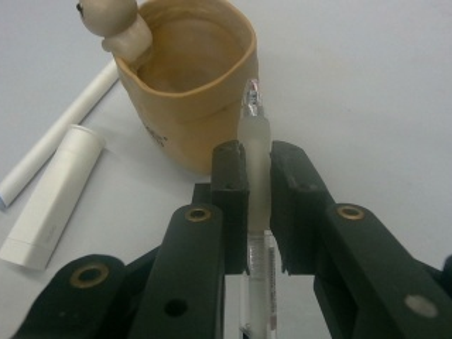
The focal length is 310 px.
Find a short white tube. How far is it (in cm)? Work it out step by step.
Pixel: (33, 236)
Endpoints: (20, 263), (94, 133)
Size in pixels = √((94 - 20)² + (263 - 133)²) = 150 px
Actual size ≈ 8.7 cm
Distance = focal length · actual size / size in pixels = 310 · 8.7 / 150 = 18.0 cm
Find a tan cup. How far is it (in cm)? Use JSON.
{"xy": [218, 37], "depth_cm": 17.8}
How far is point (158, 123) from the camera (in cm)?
15.8
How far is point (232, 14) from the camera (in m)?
0.157
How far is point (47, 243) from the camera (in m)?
0.179
